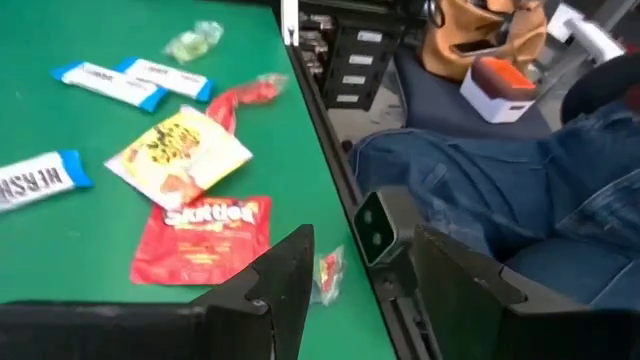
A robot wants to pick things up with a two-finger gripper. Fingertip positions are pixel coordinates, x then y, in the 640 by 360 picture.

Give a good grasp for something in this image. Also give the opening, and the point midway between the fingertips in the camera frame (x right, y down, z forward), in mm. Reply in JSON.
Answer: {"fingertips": [[178, 34], [218, 54]], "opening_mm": 58, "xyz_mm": [-144, -161, 372]}

